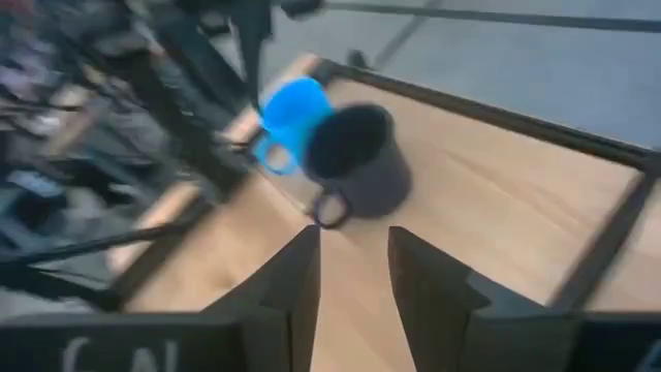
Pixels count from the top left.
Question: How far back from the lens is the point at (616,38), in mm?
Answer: 1406 millimetres

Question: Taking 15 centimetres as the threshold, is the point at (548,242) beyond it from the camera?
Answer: yes

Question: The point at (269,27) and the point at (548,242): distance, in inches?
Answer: 11.5 inches

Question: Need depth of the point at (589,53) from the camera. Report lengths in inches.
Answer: 56.4 inches

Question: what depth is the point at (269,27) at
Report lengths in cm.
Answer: 27.0 centimetres

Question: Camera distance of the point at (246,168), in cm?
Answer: 78.3 centimetres

